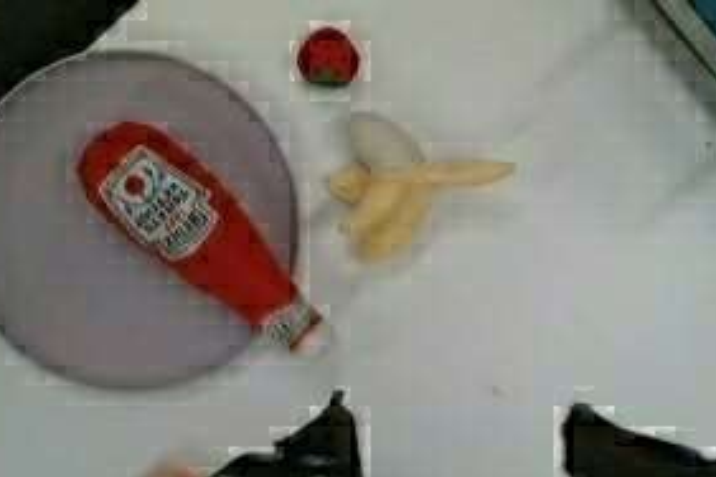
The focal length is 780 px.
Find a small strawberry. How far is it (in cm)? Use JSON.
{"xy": [328, 59], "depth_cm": 57.6}
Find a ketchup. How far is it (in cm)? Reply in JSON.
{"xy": [163, 199], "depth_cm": 51.6}
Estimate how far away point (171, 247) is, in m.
0.52
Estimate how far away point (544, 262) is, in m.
0.58
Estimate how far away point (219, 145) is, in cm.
55.9
